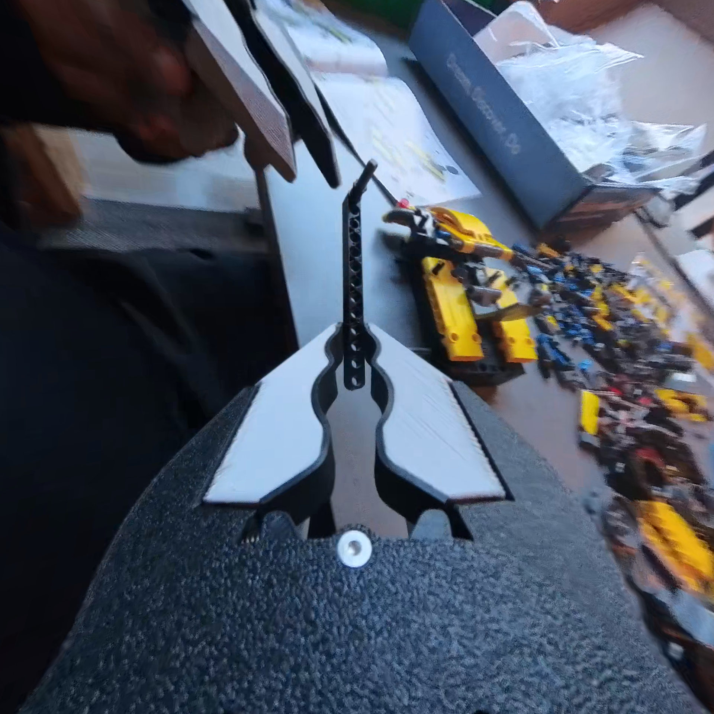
the open booklet seen at [405, 127] range from camera = 31 cm
more distant: the grey-blue box seen at [502, 127] or pixel [15, 520] = the grey-blue box seen at [502, 127]
pixel [360, 706] camera depth = 4 cm
